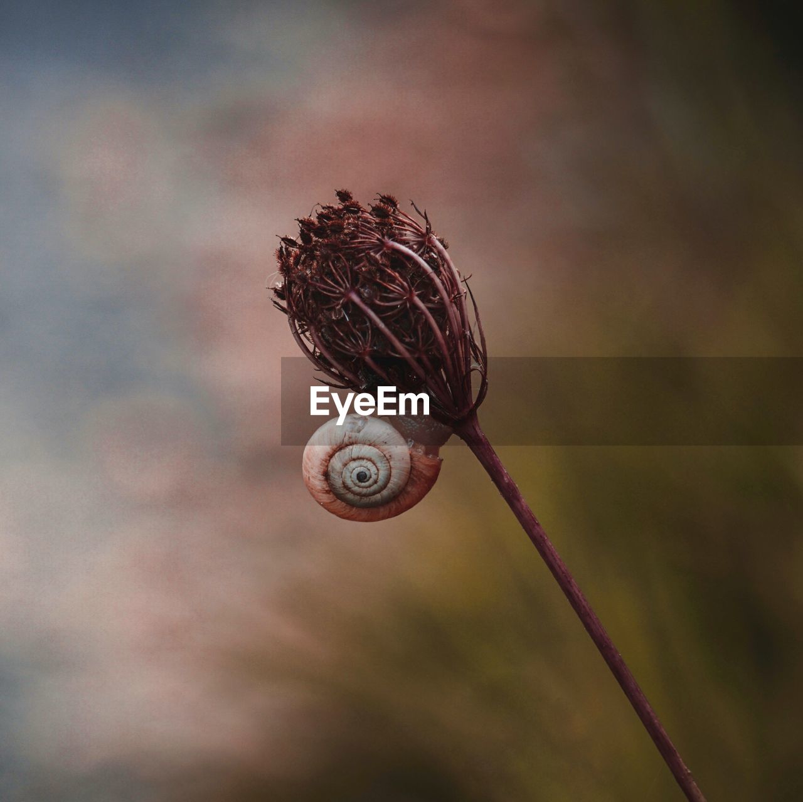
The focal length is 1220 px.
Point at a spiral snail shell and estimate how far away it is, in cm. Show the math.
Position in the image: (367, 469)
Edge pixels: (302, 463), (436, 475)
Apparent size = √((436 - 302)² + (475 - 463)²) = 135 px
True size ≈ 1.6 cm
Depth = focal length × true size / apparent size = 1220 × 1.6 / 135 = 14.5 cm
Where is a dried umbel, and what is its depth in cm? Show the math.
Position in the image: (383, 305)
Edge pixels: (298, 220), (479, 403)
Apparent size = √((479 - 298)² + (403 - 220)²) = 257 px
True size ≈ 2.9 cm
Depth = focal length × true size / apparent size = 1220 × 2.9 / 257 = 13.8 cm
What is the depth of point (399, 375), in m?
0.141
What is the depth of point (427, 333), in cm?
13.7
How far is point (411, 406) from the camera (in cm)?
14.2
